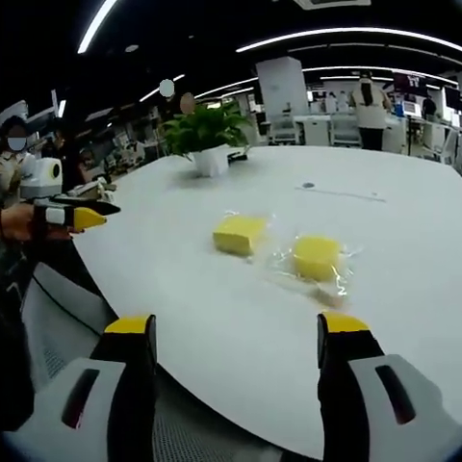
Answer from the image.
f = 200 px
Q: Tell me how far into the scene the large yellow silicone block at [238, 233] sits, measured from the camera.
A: 39.3 cm.
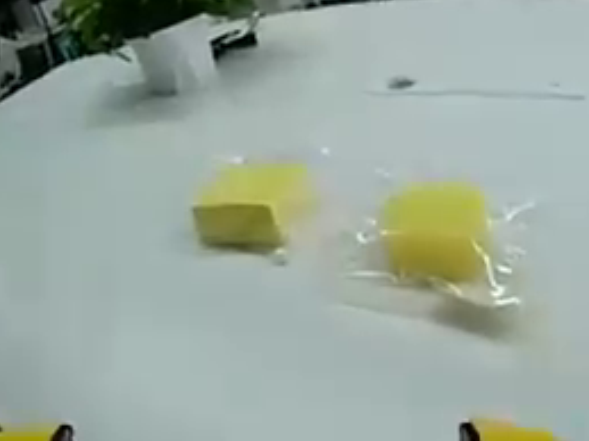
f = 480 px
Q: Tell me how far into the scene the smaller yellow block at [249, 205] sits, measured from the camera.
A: 40.2 cm.
